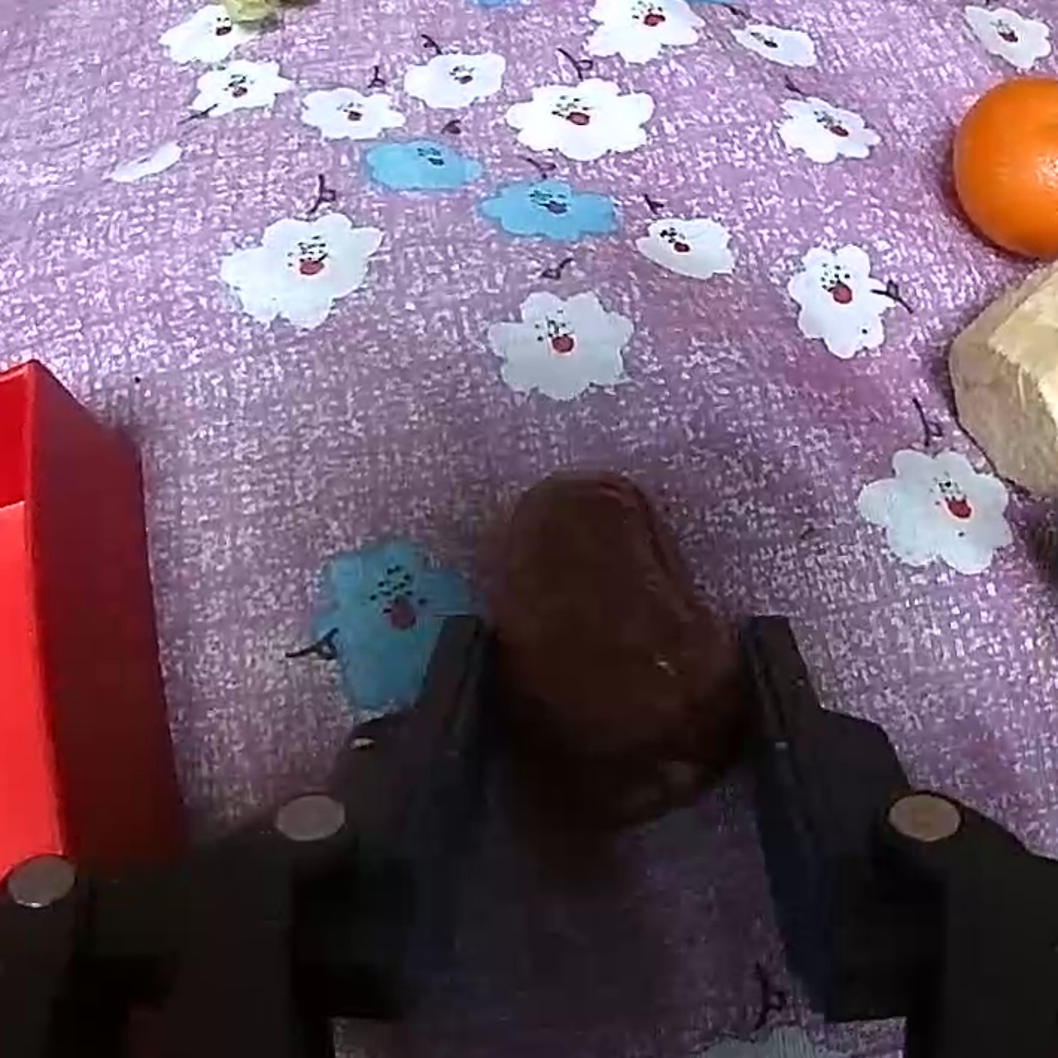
> Width across the dark brown fruit, please. Use m. Leave out the unit.
0.03
> Where along the depth axis is the purple flowered cloth, counting from the camera? Use m. Leave out the unit.
0.18
> Depth of the dark brown fruit from the viewer? Use m. Leave out the unit.
0.11
